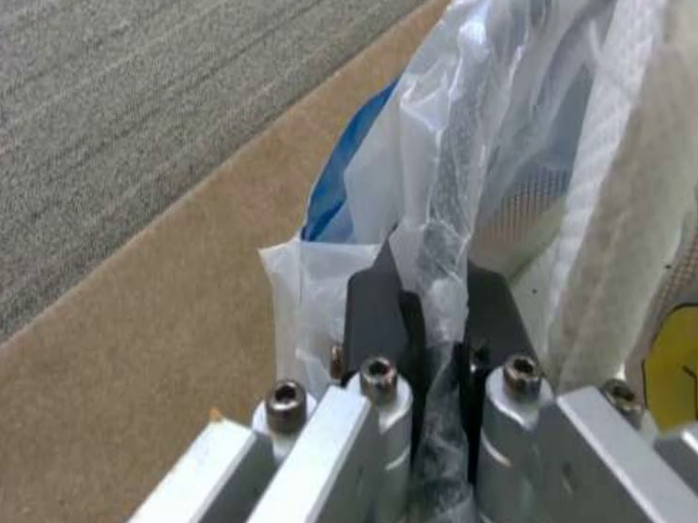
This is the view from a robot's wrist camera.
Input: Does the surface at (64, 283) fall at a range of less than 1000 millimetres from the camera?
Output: yep
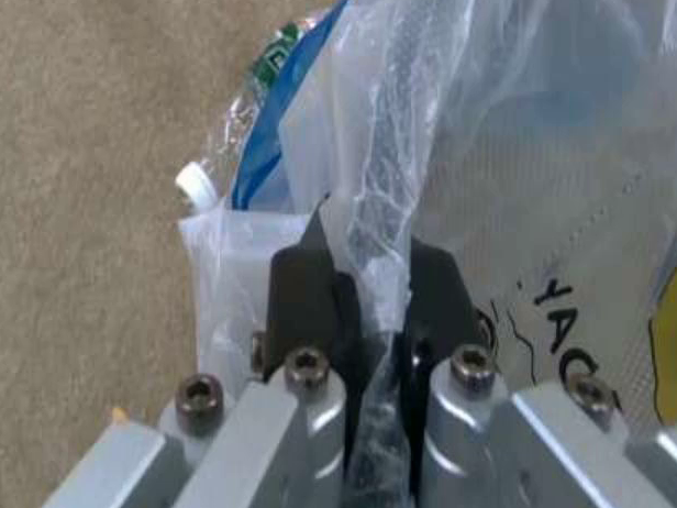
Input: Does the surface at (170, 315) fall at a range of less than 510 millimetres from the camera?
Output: yep
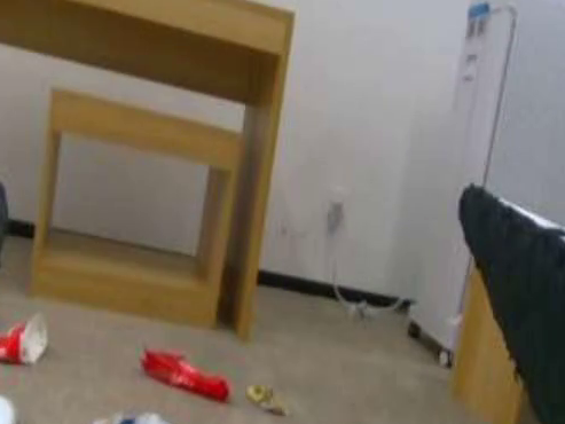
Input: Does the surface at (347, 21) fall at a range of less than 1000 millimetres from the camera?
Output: nope
